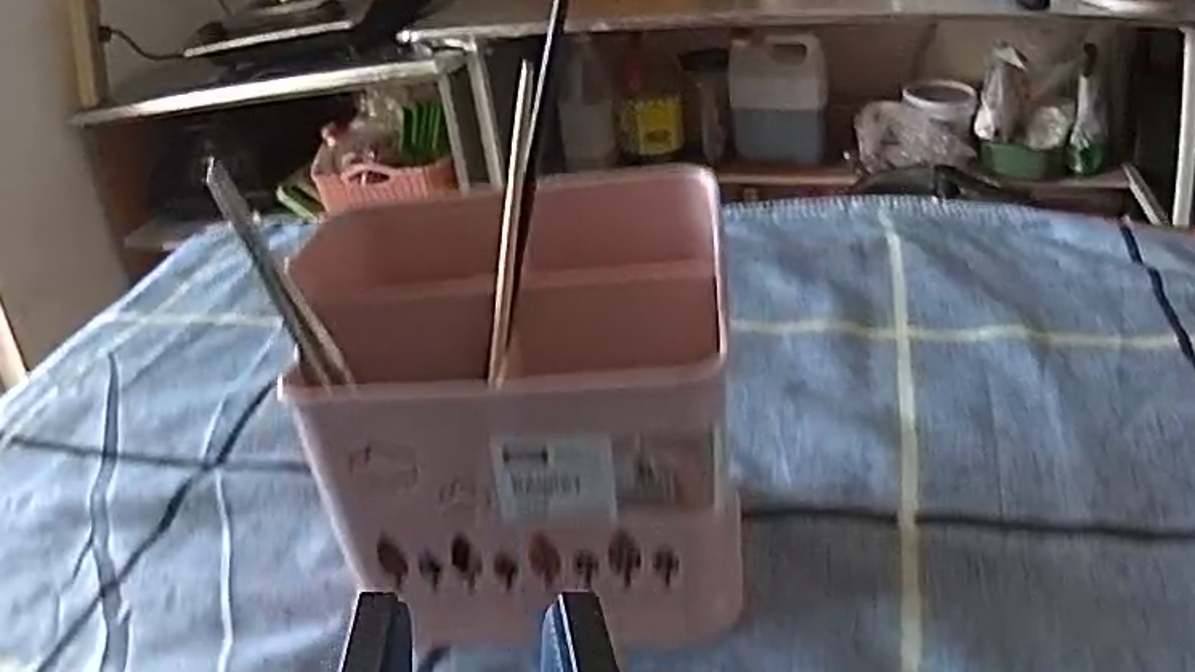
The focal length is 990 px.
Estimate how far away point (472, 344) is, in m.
0.343
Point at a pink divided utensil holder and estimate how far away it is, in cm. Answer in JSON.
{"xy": [470, 499], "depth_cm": 32.9}
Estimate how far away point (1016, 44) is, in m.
1.266
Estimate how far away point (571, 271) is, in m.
0.368
